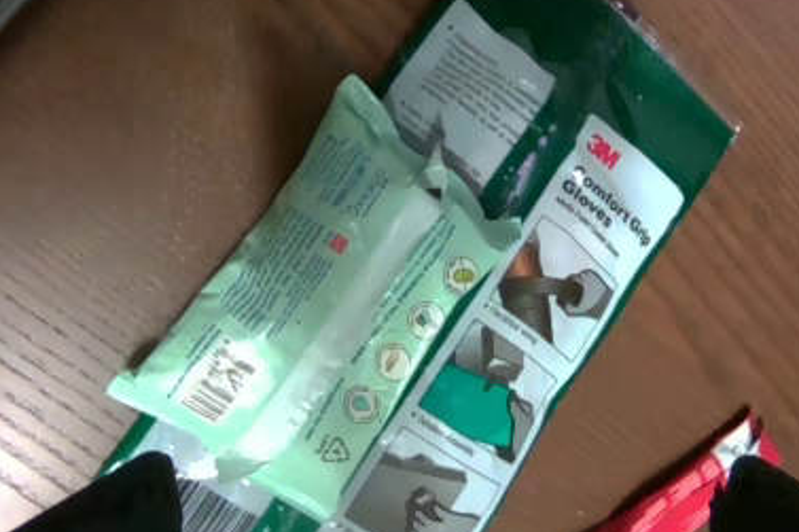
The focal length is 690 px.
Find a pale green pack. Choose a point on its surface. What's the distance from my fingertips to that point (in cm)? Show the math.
Where the fingertips would meet: pixel (437, 492), depth ~ 9.5 cm
Pale green pack: pixel (276, 374), depth ~ 21.7 cm
Ahead = object depth - fingertip depth = 21.7 - 9.5 = 12.2 cm
Right of the fingertips ~ -5.2 cm
Down from the fingertips ~ 0.6 cm
Total distance = sqrt(ahead**2 + right**2 + down**2) = sqrt(12.2**2 + (-5.2)**2 + 0.6**2) = 13.3 cm
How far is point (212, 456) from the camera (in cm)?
23.1
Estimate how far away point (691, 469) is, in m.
0.306
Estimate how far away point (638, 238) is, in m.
0.285
